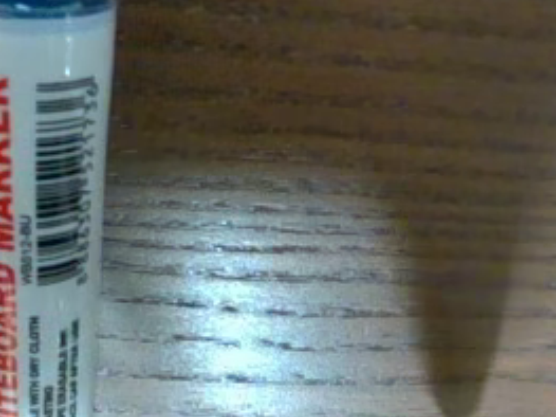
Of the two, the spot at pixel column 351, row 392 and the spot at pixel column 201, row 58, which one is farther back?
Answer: spot at pixel column 351, row 392
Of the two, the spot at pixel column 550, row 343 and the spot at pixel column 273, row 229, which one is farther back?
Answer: spot at pixel column 550, row 343
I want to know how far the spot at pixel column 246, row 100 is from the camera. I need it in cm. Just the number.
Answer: 7.6
